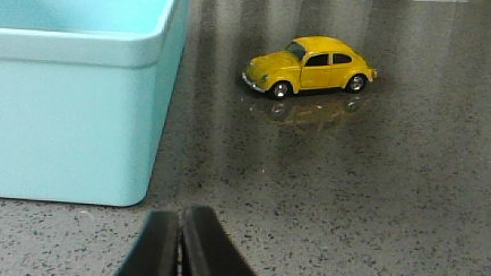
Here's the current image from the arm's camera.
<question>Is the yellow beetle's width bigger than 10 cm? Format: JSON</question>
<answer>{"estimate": false}</answer>
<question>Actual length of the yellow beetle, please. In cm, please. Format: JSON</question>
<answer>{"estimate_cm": 10.2}</answer>
